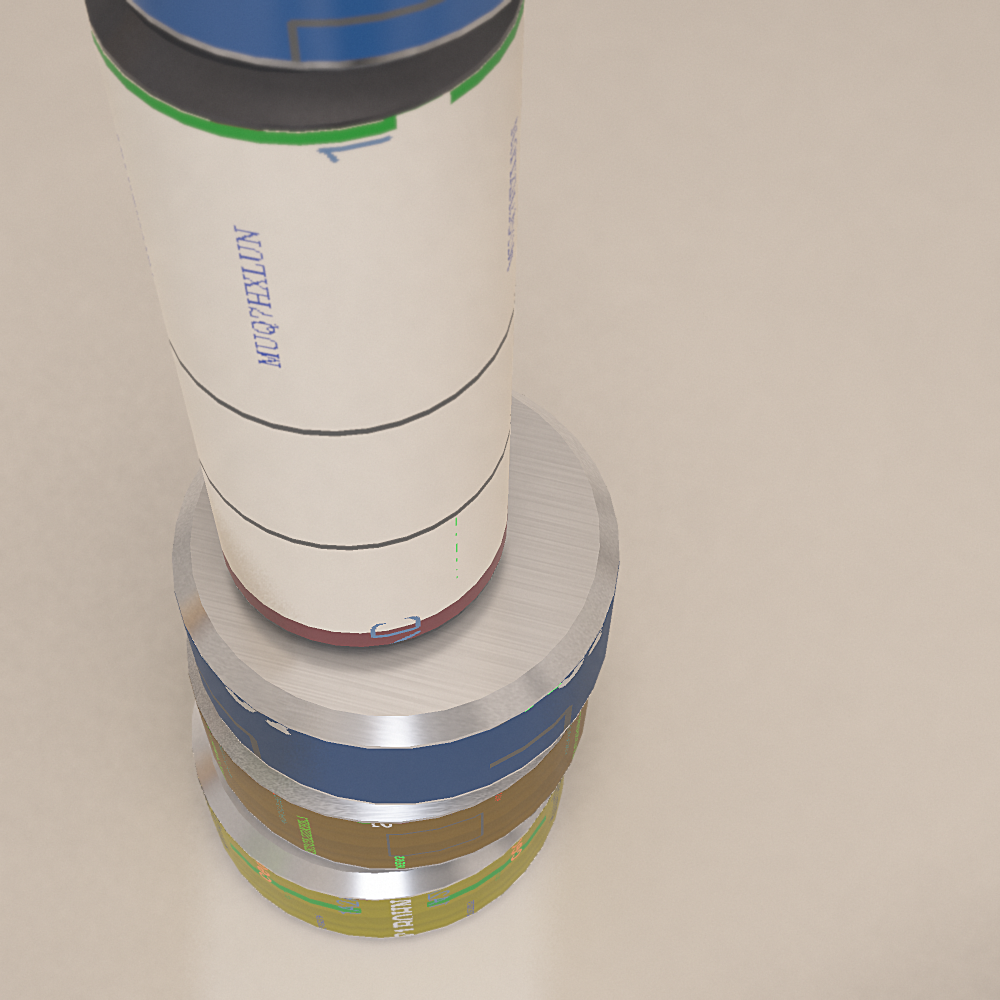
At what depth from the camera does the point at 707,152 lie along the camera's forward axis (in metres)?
0.505

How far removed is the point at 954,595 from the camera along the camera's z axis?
0.420 metres

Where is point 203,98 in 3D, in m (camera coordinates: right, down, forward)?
(-0.033, -0.045, 0.182)

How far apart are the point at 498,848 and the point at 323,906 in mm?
40

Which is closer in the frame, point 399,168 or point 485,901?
point 399,168

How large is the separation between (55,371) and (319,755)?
0.668 feet

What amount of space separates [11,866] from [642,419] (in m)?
0.201

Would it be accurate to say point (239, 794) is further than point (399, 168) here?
Yes

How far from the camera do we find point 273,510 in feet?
0.828

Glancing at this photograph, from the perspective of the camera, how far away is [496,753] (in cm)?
29.9

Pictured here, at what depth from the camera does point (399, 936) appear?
0.365 m

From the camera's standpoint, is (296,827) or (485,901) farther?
(485,901)

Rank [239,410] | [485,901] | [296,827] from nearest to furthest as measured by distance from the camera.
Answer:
[239,410] < [296,827] < [485,901]

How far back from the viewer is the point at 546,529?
30.6cm

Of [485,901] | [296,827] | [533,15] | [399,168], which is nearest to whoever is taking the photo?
[399,168]

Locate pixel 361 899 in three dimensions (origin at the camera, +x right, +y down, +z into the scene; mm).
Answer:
(-29, 85, 343)

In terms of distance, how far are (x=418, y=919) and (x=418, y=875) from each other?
0.064 feet

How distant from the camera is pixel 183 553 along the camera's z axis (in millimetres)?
303

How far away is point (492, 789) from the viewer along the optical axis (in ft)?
1.043

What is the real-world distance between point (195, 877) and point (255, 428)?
0.176 metres

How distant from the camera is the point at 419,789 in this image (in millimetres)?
302

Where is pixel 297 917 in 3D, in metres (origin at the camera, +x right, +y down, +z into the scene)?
(-0.046, 0.094, 0.366)

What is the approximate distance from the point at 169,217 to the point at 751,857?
0.237m
